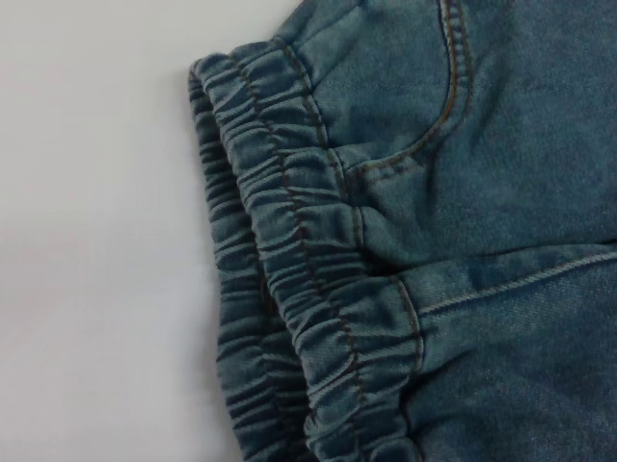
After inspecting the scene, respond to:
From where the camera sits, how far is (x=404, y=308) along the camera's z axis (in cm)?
21.5

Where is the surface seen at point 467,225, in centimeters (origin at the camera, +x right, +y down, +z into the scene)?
(6.8, -0.4, 24.3)

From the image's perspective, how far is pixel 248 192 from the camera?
23.5 centimetres

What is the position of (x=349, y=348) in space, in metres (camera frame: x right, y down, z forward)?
(0.017, 0.041, 0.209)

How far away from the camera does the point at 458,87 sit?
27.2 centimetres

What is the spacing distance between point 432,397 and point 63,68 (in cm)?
21.2

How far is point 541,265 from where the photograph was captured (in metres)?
0.23

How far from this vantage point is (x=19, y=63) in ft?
0.87

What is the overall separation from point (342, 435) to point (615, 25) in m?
0.23

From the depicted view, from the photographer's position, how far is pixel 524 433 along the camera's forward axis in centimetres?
22.2

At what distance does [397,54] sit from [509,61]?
0.173 feet

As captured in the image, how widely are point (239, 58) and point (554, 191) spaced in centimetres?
14.7

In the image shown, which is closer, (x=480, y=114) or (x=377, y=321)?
(x=377, y=321)

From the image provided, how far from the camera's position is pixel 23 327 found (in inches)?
9.24

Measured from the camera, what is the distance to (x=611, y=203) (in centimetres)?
25.3

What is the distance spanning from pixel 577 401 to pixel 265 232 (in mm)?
135

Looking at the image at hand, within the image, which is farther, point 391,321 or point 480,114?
point 480,114

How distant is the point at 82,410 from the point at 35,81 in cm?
14.5

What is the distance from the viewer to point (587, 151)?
0.864ft

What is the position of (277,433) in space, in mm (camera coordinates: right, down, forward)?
(-9, 75, 221)
